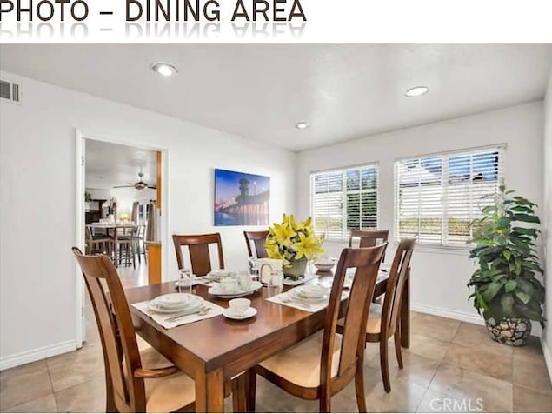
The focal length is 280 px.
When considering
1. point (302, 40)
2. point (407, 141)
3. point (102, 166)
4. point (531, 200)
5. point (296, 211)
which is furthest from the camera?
point (102, 166)

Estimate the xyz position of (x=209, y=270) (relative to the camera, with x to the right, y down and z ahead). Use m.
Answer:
(-0.59, 0.57, 2.50)

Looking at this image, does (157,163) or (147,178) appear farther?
(147,178)

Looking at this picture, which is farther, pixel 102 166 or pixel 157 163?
pixel 102 166

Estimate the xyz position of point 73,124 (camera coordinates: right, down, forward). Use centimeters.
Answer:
(-182, -74, 252)

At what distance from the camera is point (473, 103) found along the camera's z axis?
2.80 m

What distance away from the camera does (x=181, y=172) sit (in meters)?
3.31

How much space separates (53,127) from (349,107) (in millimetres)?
2743

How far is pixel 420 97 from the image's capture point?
2.66m

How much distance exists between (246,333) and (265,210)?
127 inches

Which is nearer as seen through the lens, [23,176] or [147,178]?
[23,176]

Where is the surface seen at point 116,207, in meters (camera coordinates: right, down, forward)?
(-6.07, 0.02, 10.62)

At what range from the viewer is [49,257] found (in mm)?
2403

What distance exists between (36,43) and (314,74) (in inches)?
73.9

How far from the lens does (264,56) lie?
1.95m

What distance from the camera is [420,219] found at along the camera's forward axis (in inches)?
138

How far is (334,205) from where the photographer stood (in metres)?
4.47

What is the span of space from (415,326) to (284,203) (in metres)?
2.52

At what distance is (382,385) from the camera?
197 cm

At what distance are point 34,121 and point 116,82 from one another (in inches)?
29.3

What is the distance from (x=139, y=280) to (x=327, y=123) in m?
4.34

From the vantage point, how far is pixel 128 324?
112 centimetres

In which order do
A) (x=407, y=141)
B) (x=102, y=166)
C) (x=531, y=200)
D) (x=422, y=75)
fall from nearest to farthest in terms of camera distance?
(x=422, y=75) → (x=531, y=200) → (x=407, y=141) → (x=102, y=166)
